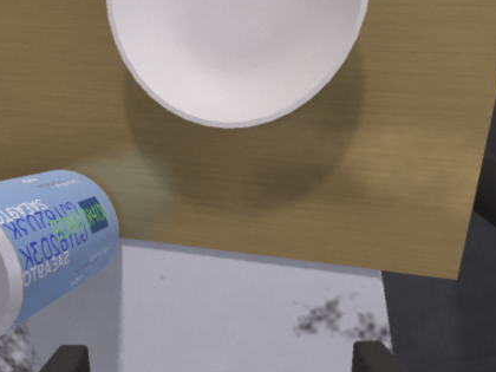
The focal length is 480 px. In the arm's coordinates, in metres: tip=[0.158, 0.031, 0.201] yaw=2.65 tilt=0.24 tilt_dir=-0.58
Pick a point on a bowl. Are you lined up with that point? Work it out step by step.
Bowl: pixel (235, 36)
Where the gripper would land: (280, 237)
Offset right in the picture: about -0.026 m
Offset up in the picture: about 0.114 m
Picture right, in the arm's axes = (cos(yaw), sin(yaw)) = (cos(2.65), sin(2.65)) = (-0.882, 0.472)
Picture up, in the arm's axes = (-sin(yaw), cos(yaw)) = (-0.472, -0.882)
Move = offset right * picture right + offset up * picture up = -0.026 * (-0.882, 0.472) + 0.114 * (-0.472, -0.882) = (-0.031, -0.113) m
New position = tip + move = (0.158, 0.031) + (-0.031, -0.113) = (0.127, -0.082) m
Distance to move = sqrt((-0.031)^2 + (-0.113)^2) = 0.117 m
Lined up (within 0.02 m)? 0.117 >= 0.02, so no
